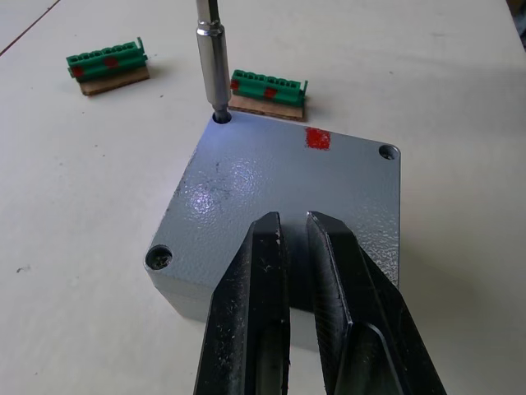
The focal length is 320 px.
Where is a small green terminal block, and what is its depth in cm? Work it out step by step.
Location: (260, 86)
Edge pixels: (266, 100), (270, 77)
Size in the image = sqrt((270 - 266)**2 + (100 - 77)**2) = 23 px
True size ~ 1.5 cm
Distance = focal length * true size / size in the image = 320 * 1.5 / 23 = 20.9 cm
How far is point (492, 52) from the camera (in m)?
0.266
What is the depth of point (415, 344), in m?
0.059
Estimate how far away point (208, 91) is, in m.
0.113
